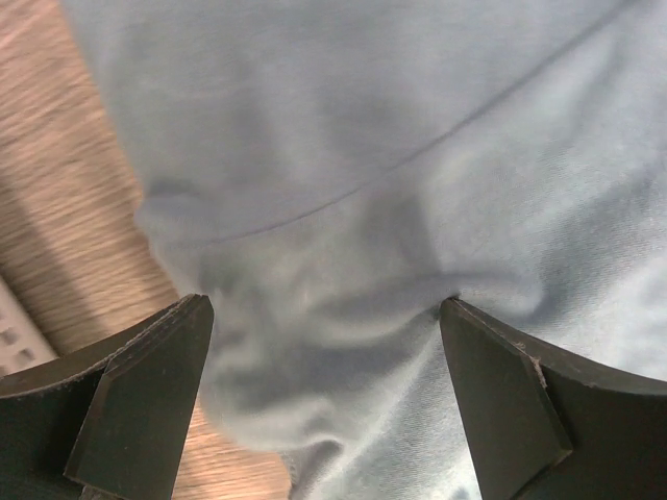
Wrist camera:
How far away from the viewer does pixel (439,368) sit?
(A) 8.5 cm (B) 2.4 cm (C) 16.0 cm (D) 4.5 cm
(C)

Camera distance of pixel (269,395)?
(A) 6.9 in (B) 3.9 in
(A)

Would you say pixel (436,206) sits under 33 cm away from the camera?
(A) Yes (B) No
(A)

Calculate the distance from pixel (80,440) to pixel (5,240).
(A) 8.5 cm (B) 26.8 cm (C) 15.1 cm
(C)

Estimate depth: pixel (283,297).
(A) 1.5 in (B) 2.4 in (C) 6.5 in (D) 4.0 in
(C)

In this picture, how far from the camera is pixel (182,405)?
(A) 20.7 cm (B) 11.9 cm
(B)

